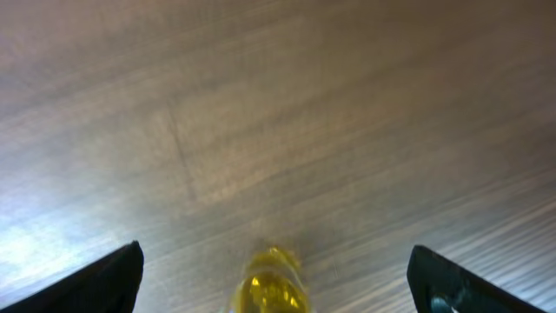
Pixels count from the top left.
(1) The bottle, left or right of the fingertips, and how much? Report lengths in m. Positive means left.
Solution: +0.003
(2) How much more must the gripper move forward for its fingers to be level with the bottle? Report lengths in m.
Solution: 0.088
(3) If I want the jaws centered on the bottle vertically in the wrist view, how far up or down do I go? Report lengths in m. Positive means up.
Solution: -0.120
